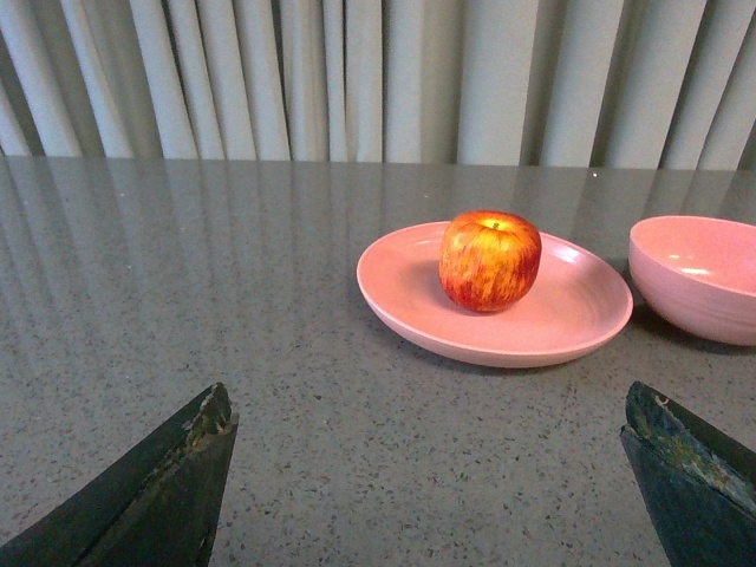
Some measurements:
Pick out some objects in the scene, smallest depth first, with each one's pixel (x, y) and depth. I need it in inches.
1. red apple: [490, 259], 12.0 in
2. pink plate: [577, 302], 13.9 in
3. pink bowl: [698, 274], 14.9 in
4. white curtain: [643, 84], 26.0 in

